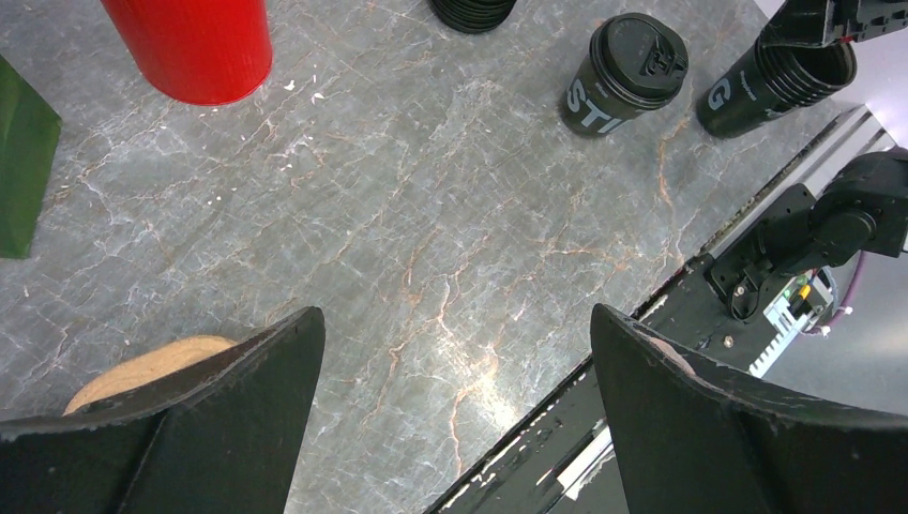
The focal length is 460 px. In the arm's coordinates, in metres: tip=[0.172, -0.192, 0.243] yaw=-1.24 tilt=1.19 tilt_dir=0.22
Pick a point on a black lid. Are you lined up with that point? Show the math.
Black lid: pixel (645, 50)
Where the gripper would land if lowered straight down: (378, 363)
Gap right in the picture ≈ 0.202 m
Gap up in the picture ≈ 0.255 m
Picture right, in the arm's axes = (cos(yaw), sin(yaw)) = (cos(-1.24), sin(-1.24)) = (0.325, -0.946)
Picture up, in the arm's axes = (-sin(yaw), cos(yaw)) = (0.946, 0.325)
Move = gap right · picture right + gap up · picture up = 0.202 · (0.325, -0.946) + 0.255 · (0.946, 0.325) = (0.307, -0.108) m
New position = tip + move = (0.172, -0.192) + (0.307, -0.108) = (0.479, -0.300) m
Length of the move = √(0.307² + (-0.108)²) = 0.325 m
Lined up (within 0.02 m)? 0.325 ≥ 0.02, so no
